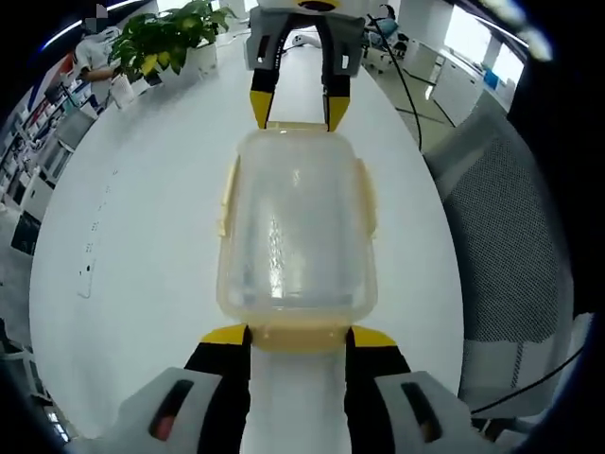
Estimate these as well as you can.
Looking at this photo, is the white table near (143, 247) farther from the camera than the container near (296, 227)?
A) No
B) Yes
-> B) Yes
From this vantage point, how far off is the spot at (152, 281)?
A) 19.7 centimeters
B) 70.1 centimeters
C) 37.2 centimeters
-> A) 19.7 centimeters
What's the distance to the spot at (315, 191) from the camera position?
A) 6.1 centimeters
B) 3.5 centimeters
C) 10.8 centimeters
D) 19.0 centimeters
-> D) 19.0 centimeters
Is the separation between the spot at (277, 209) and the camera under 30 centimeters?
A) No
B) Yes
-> B) Yes
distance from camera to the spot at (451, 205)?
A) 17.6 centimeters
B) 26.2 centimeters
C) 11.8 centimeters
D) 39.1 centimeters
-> B) 26.2 centimeters
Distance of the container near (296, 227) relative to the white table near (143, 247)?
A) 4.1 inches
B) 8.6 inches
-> B) 8.6 inches
